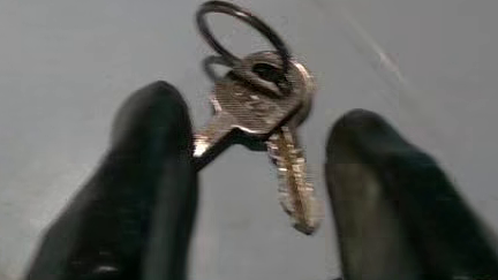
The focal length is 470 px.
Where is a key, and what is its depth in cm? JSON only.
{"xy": [249, 111], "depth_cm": 11.7}
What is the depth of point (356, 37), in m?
0.127
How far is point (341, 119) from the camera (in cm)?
11.6
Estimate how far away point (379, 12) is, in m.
0.134
